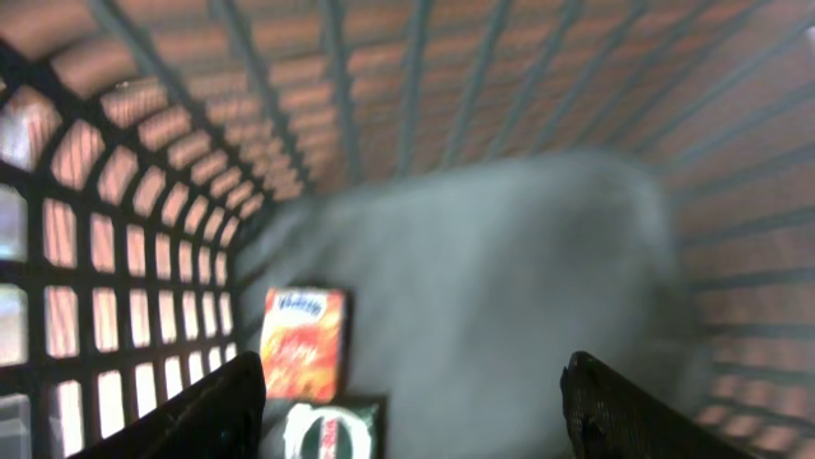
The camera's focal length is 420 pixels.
How far do the arm's fingertips sit from the orange tissue pack?
A. 31.5 inches
B. 8.3 inches
C. 4.3 inches
D. 16.2 inches
Answer: B.
